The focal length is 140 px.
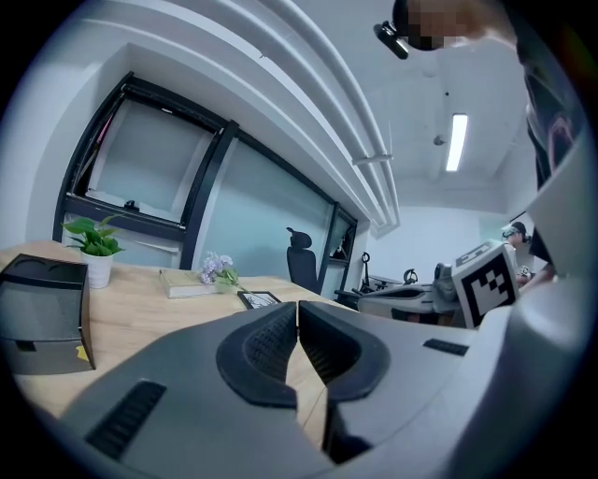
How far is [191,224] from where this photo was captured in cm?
77.4

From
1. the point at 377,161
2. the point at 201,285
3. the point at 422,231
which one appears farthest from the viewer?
the point at 422,231

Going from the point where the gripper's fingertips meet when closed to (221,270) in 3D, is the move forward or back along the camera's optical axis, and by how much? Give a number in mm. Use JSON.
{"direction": "forward", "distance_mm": 369}

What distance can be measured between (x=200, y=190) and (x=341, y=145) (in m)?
1.320

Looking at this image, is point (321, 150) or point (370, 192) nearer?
point (321, 150)

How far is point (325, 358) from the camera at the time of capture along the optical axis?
0.073 m

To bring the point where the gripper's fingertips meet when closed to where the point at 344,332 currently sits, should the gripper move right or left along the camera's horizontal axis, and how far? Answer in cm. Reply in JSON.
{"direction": "right", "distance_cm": 1.7}

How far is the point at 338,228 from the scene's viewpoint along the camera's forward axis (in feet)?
8.407

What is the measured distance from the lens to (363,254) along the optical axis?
2.653 m

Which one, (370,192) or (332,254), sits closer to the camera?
(370,192)

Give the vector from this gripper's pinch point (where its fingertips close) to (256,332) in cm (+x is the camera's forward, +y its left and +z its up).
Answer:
(-4.4, 3.0, 0.1)

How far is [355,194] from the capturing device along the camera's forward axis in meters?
2.032

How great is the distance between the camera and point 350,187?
1879 millimetres

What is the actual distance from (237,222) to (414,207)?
3.899m

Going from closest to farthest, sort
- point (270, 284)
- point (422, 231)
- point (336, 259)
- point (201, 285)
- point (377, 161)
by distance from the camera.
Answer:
point (201, 285)
point (270, 284)
point (377, 161)
point (336, 259)
point (422, 231)

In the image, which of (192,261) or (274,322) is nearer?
(274,322)

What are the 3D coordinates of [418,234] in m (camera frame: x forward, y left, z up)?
(2.734, -2.868, 0.030)

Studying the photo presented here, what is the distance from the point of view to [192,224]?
779 millimetres

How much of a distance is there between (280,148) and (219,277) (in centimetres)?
117.2

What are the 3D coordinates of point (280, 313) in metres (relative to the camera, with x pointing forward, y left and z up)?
(0.089, 0.011, -0.054)

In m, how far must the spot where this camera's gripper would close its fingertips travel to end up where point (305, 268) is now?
1.071

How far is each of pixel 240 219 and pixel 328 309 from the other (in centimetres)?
118.3

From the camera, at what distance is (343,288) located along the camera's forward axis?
2729mm

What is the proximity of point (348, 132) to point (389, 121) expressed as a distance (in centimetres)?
169.2

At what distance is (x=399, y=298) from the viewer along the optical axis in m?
0.140

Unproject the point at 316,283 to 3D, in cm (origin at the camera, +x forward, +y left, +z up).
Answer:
(124.7, -17.5, -44.6)

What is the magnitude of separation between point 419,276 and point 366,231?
1.682 metres
